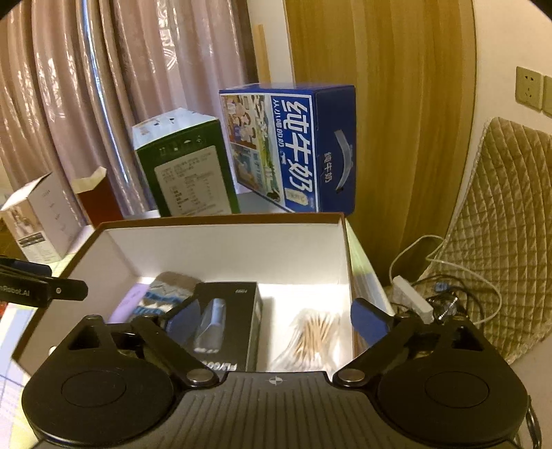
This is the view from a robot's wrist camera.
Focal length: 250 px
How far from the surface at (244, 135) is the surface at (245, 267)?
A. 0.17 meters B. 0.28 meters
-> B
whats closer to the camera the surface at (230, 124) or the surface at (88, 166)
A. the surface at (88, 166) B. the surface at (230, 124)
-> B
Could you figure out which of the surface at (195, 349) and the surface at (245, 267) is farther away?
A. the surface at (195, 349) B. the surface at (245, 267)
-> B
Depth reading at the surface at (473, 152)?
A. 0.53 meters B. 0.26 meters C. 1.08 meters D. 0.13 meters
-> A
